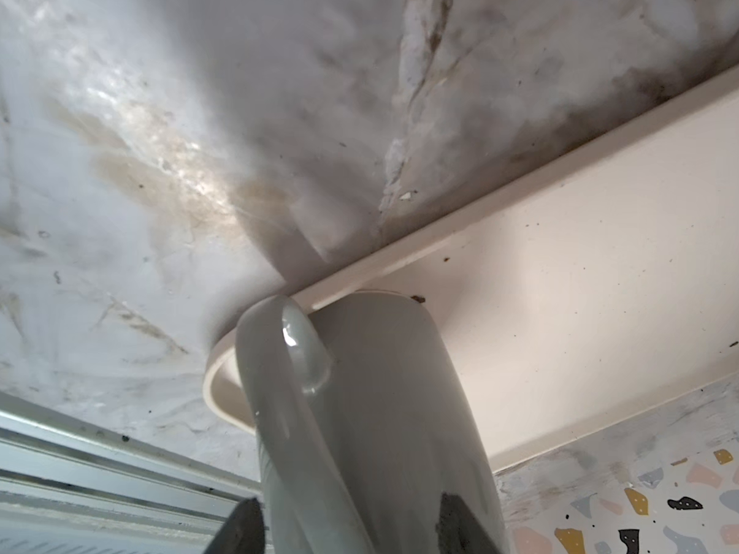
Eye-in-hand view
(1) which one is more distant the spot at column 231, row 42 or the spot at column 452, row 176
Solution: the spot at column 452, row 176
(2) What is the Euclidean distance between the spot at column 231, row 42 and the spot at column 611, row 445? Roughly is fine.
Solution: about 50 cm
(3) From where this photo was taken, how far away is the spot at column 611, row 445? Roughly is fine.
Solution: about 44 cm
